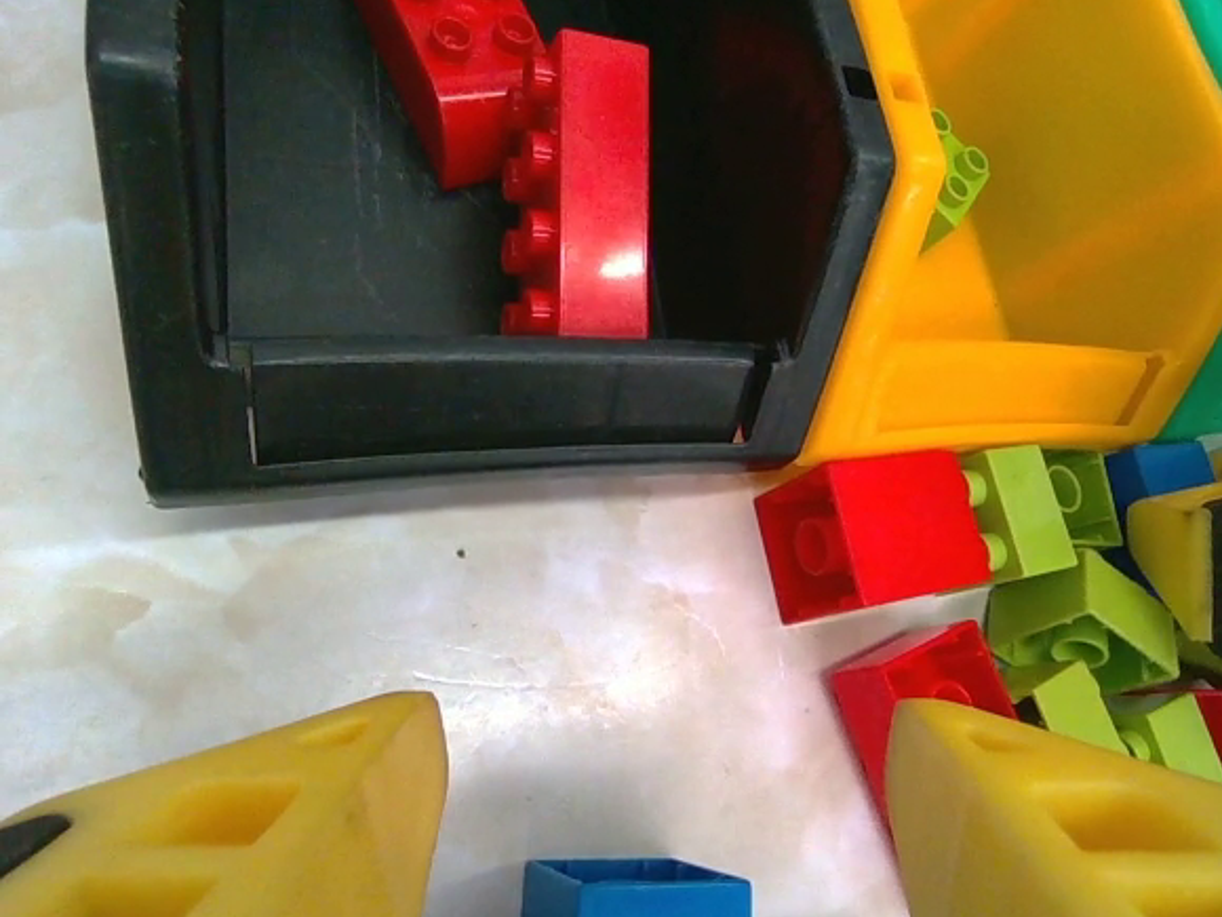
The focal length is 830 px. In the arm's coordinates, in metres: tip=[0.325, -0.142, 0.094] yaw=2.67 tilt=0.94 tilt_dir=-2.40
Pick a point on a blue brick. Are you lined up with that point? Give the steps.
Blue brick: pixel (633, 896)
Spot straight below the gripper: (484, 758)
Offset right in the image: about 0.019 m
Offset up in the image: about -0.022 m
Image right, in the arm's axes = (cos(yaw), sin(yaw)) = (cos(2.67), sin(2.67)) = (-0.891, 0.454)
Image up, in the arm's axes = (-sin(yaw), cos(yaw)) = (-0.454, -0.891)
Move = offset right * image right + offset up * image up = 0.019 * (-0.891, 0.454) + (-0.022) * (-0.454, -0.891) = (-0.007, 0.028) m
Target = tip + move = (0.325, -0.142) + (-0.007, 0.028) = (0.318, -0.114) m
Length of the move = sqrt((-0.007)^2 + 0.028^2) = 0.029 m
Lined up (within 0.02 m)? 0.029 >= 0.02, so no
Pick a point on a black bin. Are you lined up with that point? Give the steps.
Black bin: pixel (159, 239)
Spot straight below the gripper: (484, 758)
Offset right in the image: about -0.064 m
Offset up in the image: about 0.059 m
Image right, in the arm's axes = (cos(yaw), sin(yaw)) = (cos(2.67), sin(2.67)) = (-0.891, 0.454)
Image up, in the arm's axes = (-sin(yaw), cos(yaw)) = (-0.454, -0.891)
Move = offset right * image right + offset up * image up = -0.064 * (-0.891, 0.454) + 0.059 * (-0.454, -0.891) = (0.030, -0.082) m
Target = tip + move = (0.325, -0.142) + (0.030, -0.082) = (0.355, -0.224) m
Length of the move = sqrt(0.030^2 + (-0.082)^2) = 0.087 m
Lined up (within 0.02 m)? 0.087 >= 0.02, so no
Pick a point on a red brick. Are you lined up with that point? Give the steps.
Red brick: pixel (875, 534)
Spot straight below the gripper: (484, 758)
Offset right in the image: about 0.073 m
Offset up in the image: about 0.045 m
Image right, in the arm's axes = (cos(yaw), sin(yaw)) = (cos(2.67), sin(2.67)) = (-0.891, 0.454)
Image up, in the arm's axes = (-sin(yaw), cos(yaw)) = (-0.454, -0.891)
Move = offset right * image right + offset up * image up = 0.073 * (-0.891, 0.454) + 0.045 * (-0.454, -0.891) = (-0.085, -0.007) m
Target = tip + move = (0.325, -0.142) + (-0.085, -0.007) = (0.240, -0.149) m
Length of the move = sqrt((-0.085)^2 + (-0.007)^2) = 0.085 m
Lined up (within 0.02 m)? 0.085 >= 0.02, so no
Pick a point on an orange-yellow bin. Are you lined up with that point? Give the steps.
Orange-yellow bin: pixel (1054, 176)
Spot straight below the gripper: (484, 758)
Offset right in the image: about 0.146 m
Offset up in the image: about 0.163 m
Image right, in the arm's axes = (cos(yaw), sin(yaw)) = (cos(2.67), sin(2.67)) = (-0.891, 0.454)
Image up, in the arm's axes = (-sin(yaw), cos(yaw)) = (-0.454, -0.891)
Move = offset right * image right + offset up * image up = 0.146 * (-0.891, 0.454) + 0.163 * (-0.454, -0.891) = (-0.204, -0.079) m
Target = tip + move = (0.325, -0.142) + (-0.204, -0.079) = (0.121, -0.221) m
Length of the move = sqrt((-0.204)^2 + (-0.079)^2) = 0.219 m
Lined up (within 0.02 m)? 0.219 >= 0.02, so no
